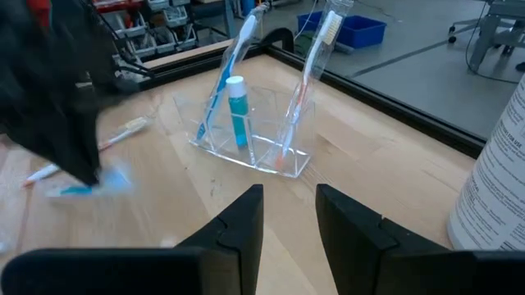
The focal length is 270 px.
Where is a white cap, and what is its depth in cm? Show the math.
Position in the image: (234, 81)
Edge pixels: (233, 76), (238, 96)
Apparent size = √((238 - 233)² + (96 - 76)²) = 21 px
Real size ≈ 2.5 cm
Distance from the camera = focal length × real size / apparent size = 270 × 2.5 / 21 = 32.1 cm
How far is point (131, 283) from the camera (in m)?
0.036
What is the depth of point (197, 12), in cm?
234.2
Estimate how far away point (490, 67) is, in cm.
230.9
